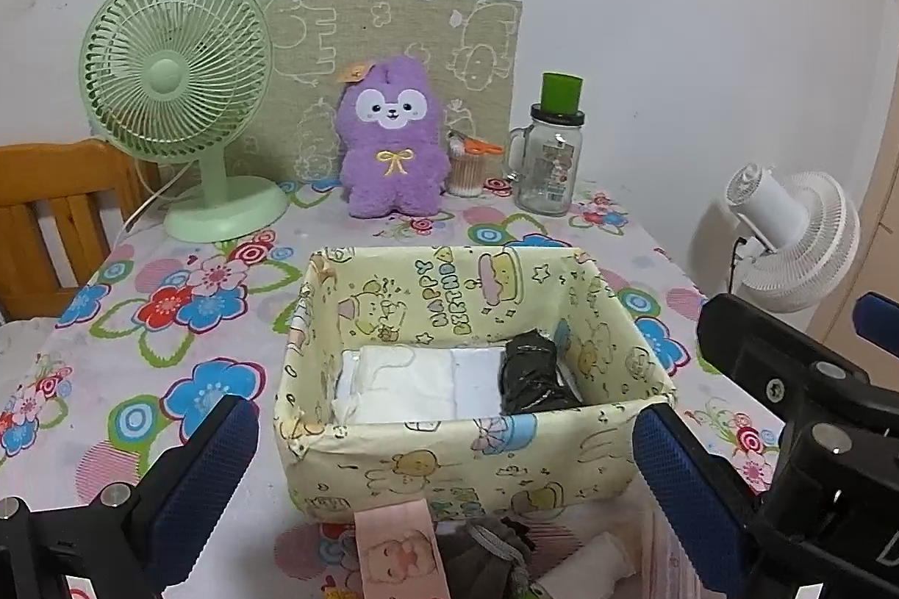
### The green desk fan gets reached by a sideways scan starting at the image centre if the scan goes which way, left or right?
left

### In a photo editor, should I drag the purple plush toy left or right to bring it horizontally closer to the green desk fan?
left

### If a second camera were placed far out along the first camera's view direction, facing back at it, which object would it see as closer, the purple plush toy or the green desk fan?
the purple plush toy

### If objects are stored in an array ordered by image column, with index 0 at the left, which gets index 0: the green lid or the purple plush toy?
the purple plush toy

